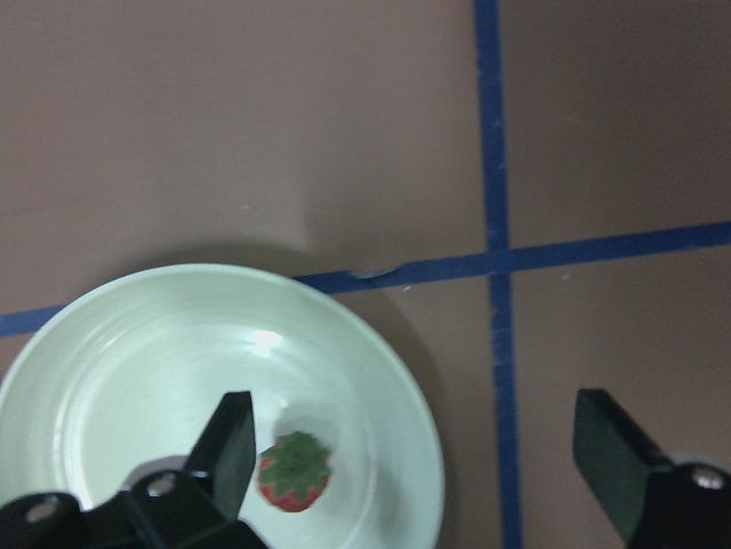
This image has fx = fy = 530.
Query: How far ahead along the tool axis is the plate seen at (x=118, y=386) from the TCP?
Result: Roughly 0.070 meters.
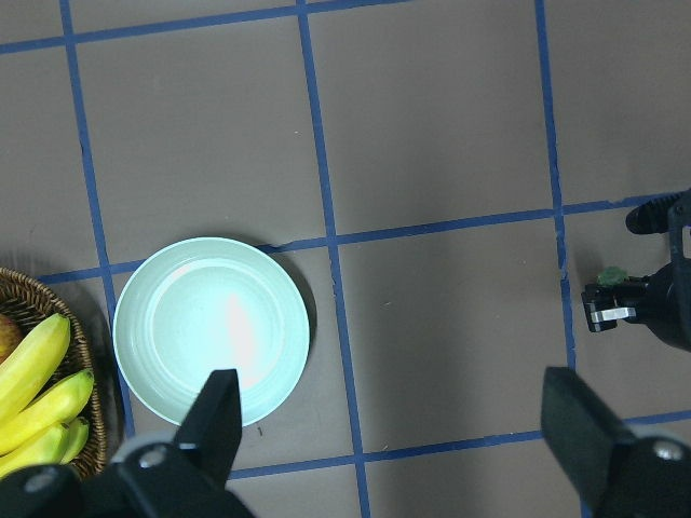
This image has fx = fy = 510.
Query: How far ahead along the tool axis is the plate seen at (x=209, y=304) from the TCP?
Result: Roughly 0.347 meters.
